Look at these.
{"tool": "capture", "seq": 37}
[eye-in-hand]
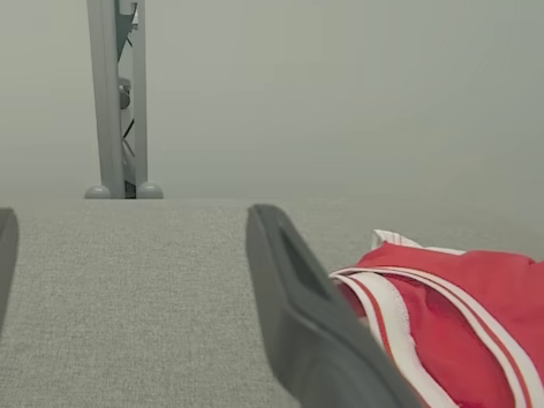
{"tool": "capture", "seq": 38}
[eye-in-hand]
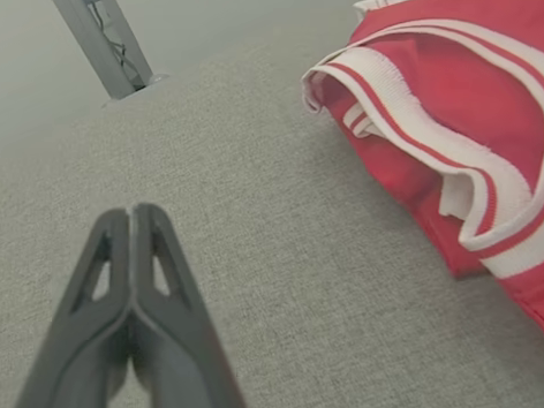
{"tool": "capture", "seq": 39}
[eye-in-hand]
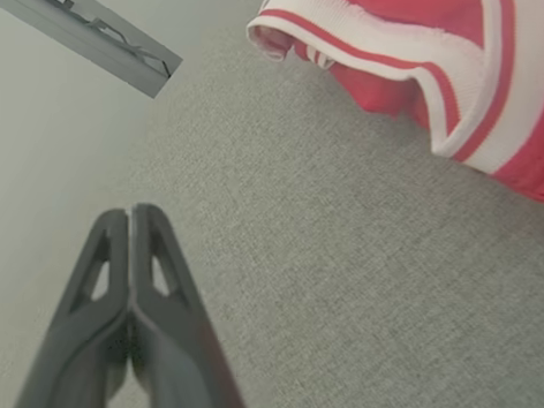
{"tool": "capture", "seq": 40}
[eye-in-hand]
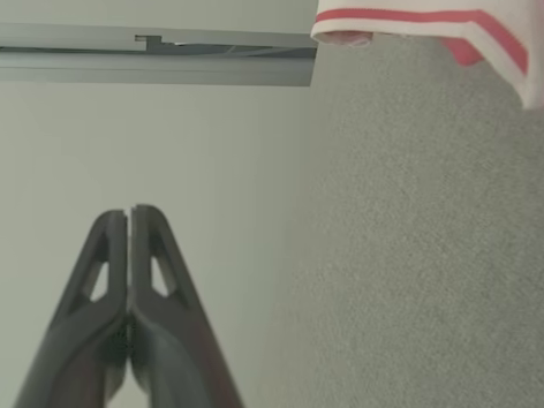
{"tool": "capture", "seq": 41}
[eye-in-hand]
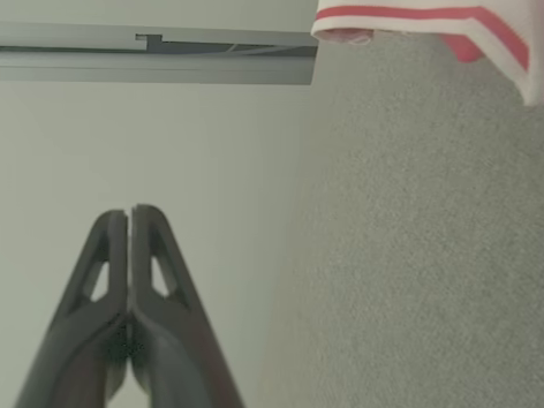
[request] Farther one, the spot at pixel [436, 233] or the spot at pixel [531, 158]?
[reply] the spot at pixel [436, 233]
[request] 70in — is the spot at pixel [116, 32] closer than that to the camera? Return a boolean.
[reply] true
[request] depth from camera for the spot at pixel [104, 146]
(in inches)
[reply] 30.6in
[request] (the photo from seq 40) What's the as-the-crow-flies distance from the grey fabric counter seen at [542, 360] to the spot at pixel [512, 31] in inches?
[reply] 4.6in
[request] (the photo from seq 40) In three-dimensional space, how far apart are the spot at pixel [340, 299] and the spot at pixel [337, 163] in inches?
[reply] 3.4in
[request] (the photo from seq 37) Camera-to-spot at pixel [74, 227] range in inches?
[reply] 17.9in
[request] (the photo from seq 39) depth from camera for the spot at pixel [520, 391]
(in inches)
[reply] 7.4in
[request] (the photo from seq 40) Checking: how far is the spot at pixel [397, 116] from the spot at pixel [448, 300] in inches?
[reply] 3.8in
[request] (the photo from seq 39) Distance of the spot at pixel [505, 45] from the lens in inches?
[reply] 6.8in
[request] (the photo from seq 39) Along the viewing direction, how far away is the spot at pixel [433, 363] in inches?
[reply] 8.1in
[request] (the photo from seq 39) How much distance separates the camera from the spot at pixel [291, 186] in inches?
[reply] 11.2in
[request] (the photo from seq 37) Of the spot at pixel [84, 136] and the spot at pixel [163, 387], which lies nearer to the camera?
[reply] the spot at pixel [163, 387]
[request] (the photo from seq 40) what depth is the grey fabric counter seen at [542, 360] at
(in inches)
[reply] 8.6in
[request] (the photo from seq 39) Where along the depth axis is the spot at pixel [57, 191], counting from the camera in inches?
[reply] 31.9in
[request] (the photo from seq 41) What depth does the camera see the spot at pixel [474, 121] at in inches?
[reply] 9.8in
